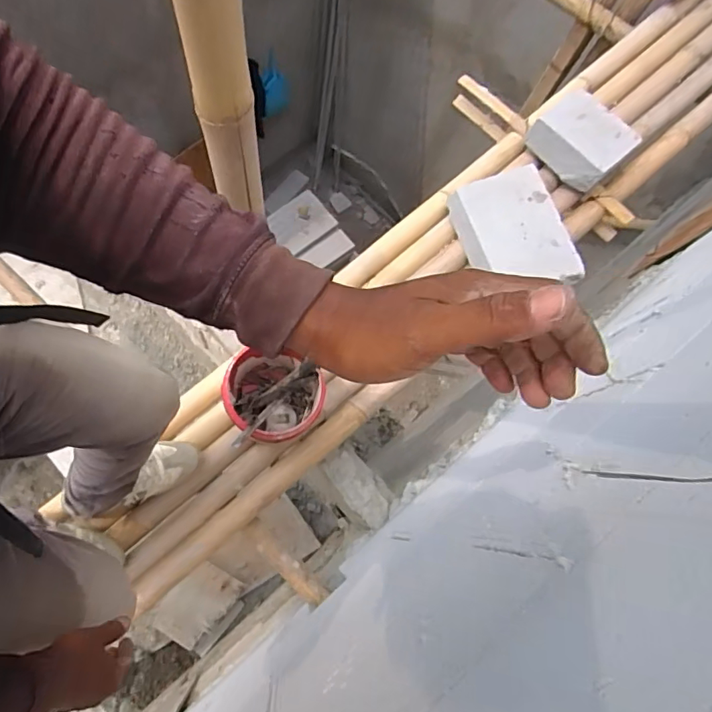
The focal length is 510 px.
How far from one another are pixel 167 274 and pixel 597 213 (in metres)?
1.310

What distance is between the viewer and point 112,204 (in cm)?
27.0

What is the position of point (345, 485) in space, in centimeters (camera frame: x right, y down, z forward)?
(-3.4, 30.3, 116.8)

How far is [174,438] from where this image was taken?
3.480 feet

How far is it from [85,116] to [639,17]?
5.713 ft

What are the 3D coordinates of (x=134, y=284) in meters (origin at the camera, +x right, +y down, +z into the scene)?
(-0.139, -0.044, 0.300)

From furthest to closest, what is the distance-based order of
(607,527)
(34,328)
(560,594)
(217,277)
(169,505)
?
(169,505) > (34,328) > (607,527) > (560,594) > (217,277)

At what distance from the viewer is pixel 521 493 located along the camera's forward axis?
1.977 feet

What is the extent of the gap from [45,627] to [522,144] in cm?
139.6

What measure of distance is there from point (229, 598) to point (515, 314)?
1461mm

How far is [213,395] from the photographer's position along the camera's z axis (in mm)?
1094

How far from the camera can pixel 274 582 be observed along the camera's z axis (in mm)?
1536

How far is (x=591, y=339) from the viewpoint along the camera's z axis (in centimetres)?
28.5

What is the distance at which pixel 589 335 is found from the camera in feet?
0.933

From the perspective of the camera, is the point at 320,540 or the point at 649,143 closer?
the point at 649,143

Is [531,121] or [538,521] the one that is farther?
[531,121]

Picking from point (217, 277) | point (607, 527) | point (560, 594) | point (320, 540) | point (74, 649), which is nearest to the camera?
point (217, 277)

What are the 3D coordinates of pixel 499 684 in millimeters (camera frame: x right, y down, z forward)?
(81, 194, 304)

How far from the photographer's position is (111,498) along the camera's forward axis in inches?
33.69

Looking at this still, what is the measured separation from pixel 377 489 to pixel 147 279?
96.8 centimetres

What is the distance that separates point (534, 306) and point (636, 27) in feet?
5.374

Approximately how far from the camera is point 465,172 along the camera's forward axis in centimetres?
140.4

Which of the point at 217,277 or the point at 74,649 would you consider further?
the point at 74,649
